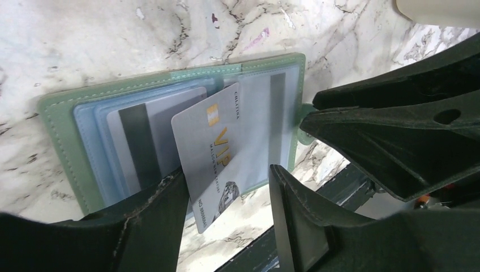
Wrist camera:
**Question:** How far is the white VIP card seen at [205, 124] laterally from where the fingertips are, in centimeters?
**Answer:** 1.3 cm to the left

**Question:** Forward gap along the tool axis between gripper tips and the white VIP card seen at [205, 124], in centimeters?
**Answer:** roughly 1.2 cm

